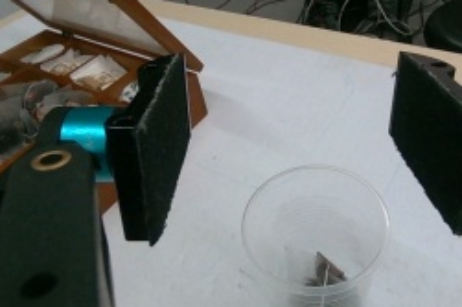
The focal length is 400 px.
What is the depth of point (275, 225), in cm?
21.2
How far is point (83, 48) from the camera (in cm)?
46.5
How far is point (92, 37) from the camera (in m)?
0.454
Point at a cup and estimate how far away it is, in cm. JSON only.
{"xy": [315, 228], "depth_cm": 21.8}
